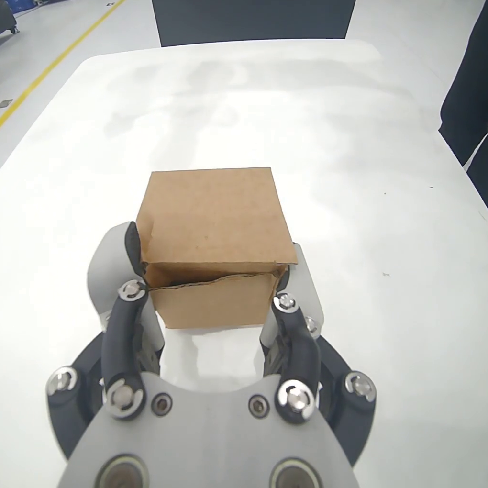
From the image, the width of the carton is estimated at 2.9 inches.
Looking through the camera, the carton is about 4.9 inches away.
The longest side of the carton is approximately 4.2 inches.
